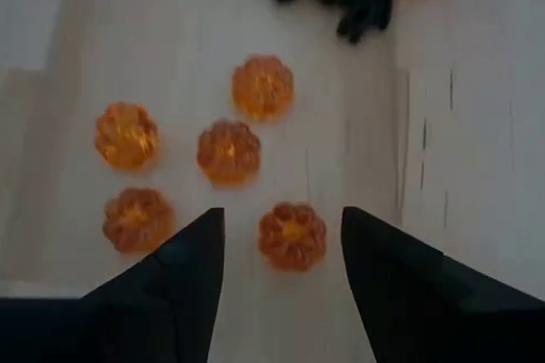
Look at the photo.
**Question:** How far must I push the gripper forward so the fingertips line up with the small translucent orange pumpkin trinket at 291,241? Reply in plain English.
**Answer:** For the fingertips to be even with the small translucent orange pumpkin trinket at 291,241, the arm must advance 0.012 meters.

